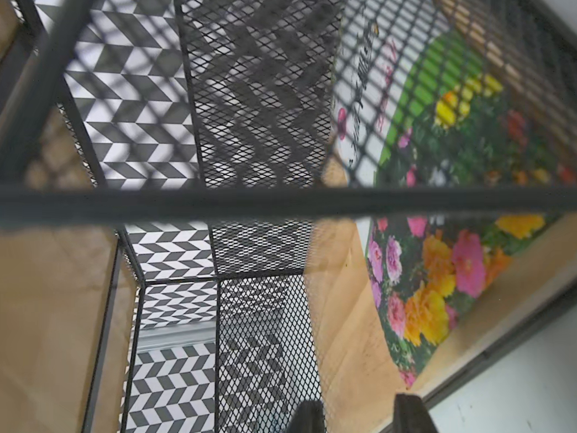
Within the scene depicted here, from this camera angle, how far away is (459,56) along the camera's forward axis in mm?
86

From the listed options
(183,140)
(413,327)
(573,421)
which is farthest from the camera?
(183,140)

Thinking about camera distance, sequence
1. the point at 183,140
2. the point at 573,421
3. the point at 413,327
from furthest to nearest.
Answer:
the point at 183,140 → the point at 413,327 → the point at 573,421

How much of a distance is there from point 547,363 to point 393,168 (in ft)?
0.21

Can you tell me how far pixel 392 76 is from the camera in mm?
117

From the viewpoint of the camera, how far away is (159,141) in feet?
1.25

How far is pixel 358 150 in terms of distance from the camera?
15.1 centimetres

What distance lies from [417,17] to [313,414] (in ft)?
0.34

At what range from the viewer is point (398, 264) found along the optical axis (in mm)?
120

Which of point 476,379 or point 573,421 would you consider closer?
point 573,421

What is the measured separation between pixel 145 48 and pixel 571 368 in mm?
329

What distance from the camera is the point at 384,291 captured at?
0.438 ft

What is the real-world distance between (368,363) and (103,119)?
31.6 centimetres

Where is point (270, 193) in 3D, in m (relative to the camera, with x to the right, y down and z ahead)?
(-0.002, -0.003, 0.048)

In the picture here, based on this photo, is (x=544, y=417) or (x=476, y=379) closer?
(x=544, y=417)

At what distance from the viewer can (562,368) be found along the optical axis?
86mm

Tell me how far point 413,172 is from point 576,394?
0.06 metres

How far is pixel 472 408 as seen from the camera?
0.387 ft

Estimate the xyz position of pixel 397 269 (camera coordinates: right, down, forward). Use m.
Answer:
(0.037, 0.016, 0.121)

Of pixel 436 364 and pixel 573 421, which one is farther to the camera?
pixel 436 364

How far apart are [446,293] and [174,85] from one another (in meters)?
0.31

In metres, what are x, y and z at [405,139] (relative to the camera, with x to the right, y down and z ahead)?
(0.037, -0.022, 0.111)

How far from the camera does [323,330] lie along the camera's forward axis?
269 millimetres
